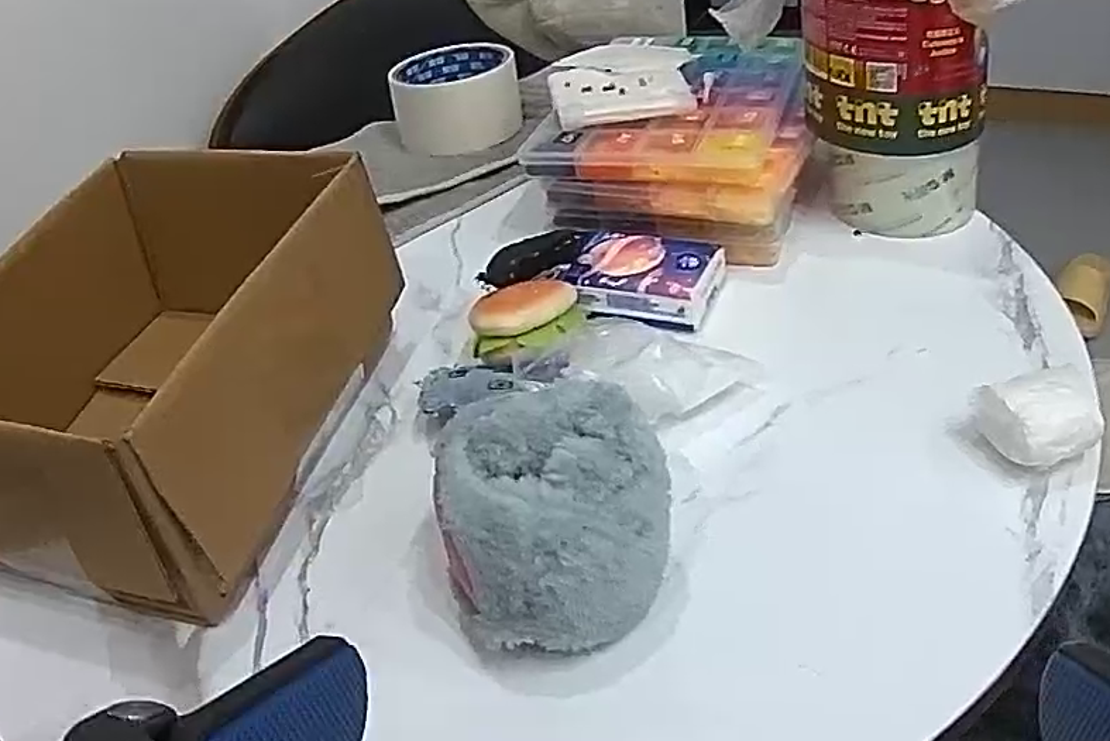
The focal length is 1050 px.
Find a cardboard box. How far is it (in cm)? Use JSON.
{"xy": [9, 426], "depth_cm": 30.9}
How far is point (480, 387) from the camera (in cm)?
43.7
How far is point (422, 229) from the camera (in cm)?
59.6
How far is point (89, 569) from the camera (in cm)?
34.6
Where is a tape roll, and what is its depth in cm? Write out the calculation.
Location: (456, 102)
Endpoints: (394, 111), (518, 91)
Apparent size = √((518 - 394)² + (111 - 91)²) = 126 px
Actual size ≈ 8.2 cm
Depth = focal length · actual size / apparent size = 1050 · 8.2 / 126 = 68.3 cm
